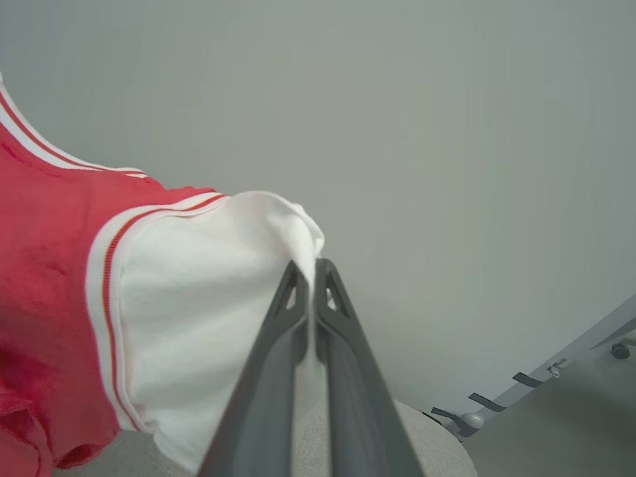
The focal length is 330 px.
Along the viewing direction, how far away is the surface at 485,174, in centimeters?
42.4 cm

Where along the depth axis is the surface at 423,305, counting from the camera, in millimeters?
566 mm

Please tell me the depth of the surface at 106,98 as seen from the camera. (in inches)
20.7 in

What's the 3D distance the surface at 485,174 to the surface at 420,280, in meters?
0.195 m

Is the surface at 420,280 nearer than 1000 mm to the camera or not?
Yes

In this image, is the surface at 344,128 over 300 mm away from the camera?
Yes

